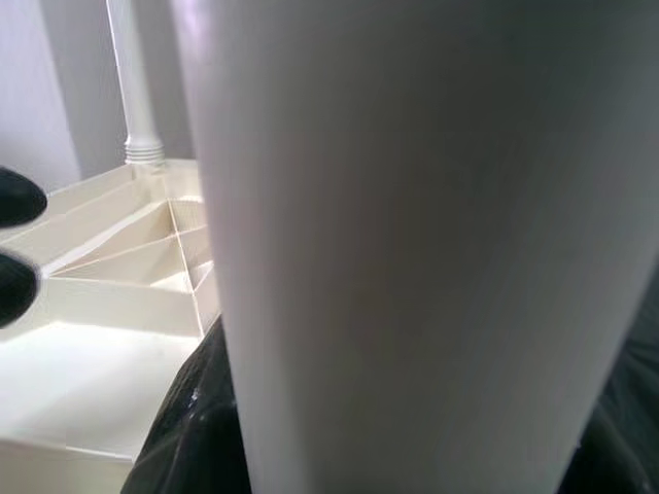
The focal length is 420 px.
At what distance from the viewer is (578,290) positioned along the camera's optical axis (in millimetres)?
54

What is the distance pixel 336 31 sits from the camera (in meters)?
0.043

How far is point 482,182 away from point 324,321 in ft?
0.084

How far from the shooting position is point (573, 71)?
0.143 feet

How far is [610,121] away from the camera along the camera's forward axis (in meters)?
0.046

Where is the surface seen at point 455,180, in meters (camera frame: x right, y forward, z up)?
(0.014, 0.046, 0.007)

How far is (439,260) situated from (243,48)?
0.108 feet

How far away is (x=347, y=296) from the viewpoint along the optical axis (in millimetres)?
53

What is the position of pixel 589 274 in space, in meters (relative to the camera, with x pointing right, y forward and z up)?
(0.033, 0.053, -0.004)

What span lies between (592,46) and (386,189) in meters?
0.025

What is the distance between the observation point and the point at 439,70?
0.043 meters

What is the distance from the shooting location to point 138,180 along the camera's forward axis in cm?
49.0

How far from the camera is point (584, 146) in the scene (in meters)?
0.047

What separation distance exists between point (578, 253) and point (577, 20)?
0.026m

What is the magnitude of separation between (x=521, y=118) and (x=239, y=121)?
32 millimetres

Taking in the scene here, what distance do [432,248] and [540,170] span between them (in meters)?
0.015

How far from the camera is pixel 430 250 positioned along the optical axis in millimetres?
49

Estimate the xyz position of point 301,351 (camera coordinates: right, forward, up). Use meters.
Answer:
(-0.004, 0.056, -0.015)
